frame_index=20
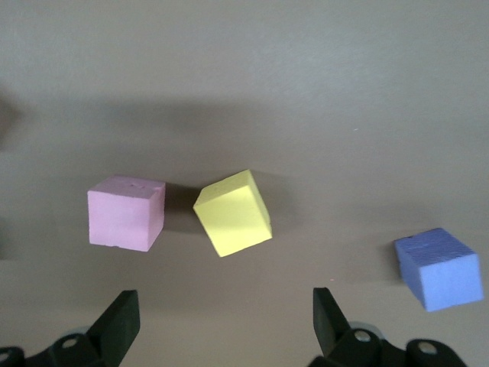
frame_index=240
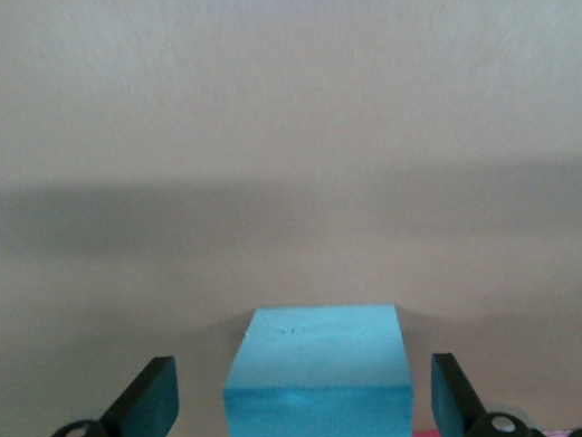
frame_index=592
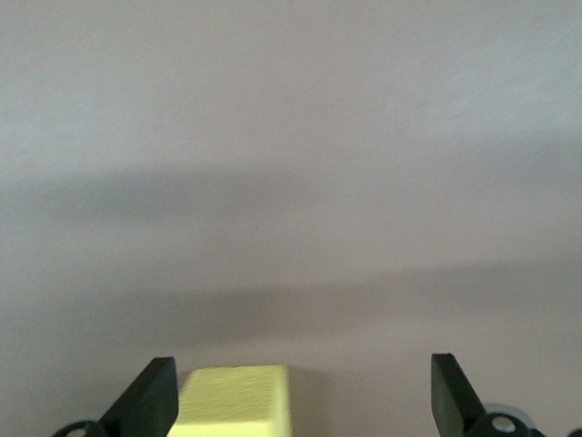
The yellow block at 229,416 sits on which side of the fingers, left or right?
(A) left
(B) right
(A)
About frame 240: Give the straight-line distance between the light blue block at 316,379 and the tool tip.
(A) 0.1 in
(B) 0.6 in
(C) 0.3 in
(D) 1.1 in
(D)
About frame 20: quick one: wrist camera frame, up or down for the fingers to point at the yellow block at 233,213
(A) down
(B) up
(B)
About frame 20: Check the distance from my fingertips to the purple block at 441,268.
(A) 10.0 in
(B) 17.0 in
(A)
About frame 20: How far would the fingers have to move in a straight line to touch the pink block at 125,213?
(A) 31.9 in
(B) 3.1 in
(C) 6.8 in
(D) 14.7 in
(C)
